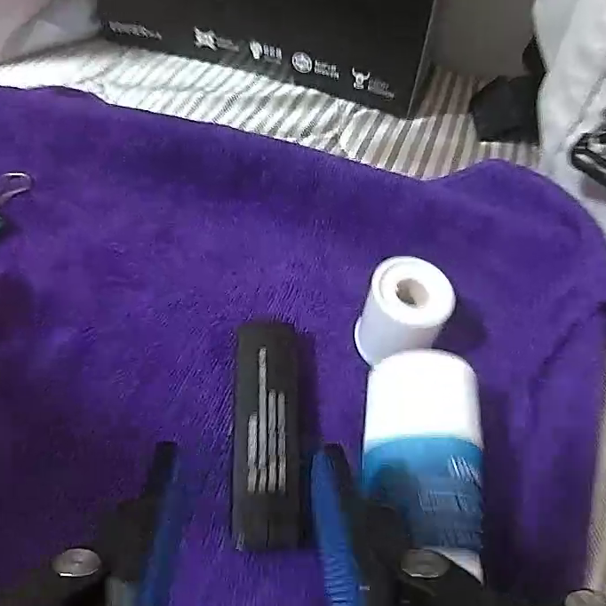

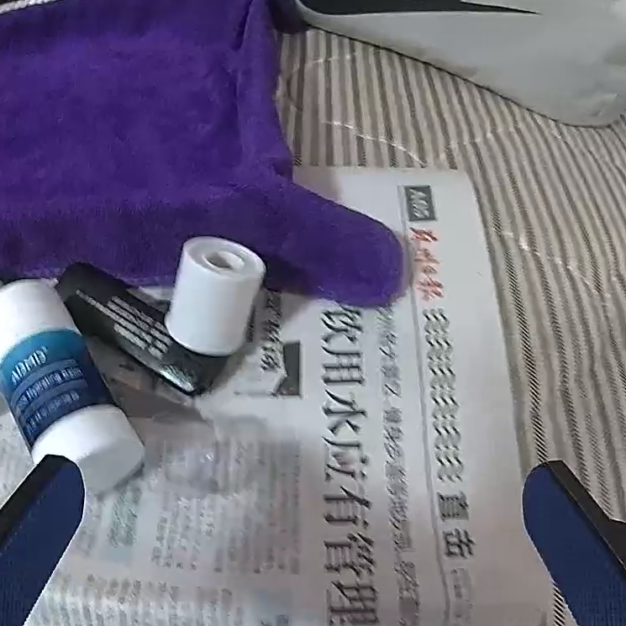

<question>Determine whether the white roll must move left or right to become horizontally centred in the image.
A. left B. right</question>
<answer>B. right</answer>
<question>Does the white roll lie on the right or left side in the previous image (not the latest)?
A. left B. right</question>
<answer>B. right</answer>
